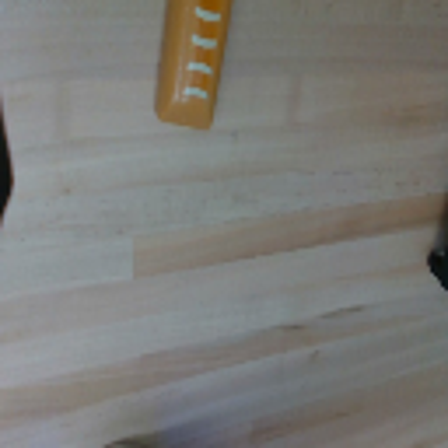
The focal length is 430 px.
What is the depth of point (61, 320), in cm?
40.6
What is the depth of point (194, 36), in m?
0.331
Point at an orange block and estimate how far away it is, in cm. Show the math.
Location: (194, 29)
Opposite edges: (164, 56), (219, 65)
Apparent span = √((219 - 164)² + (65 - 56)²) = 56 px
Real span ≈ 4.4 cm
Distance = focal length · real span / apparent span = 430 · 4.4 / 56 = 33.8 cm
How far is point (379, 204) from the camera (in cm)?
48.9
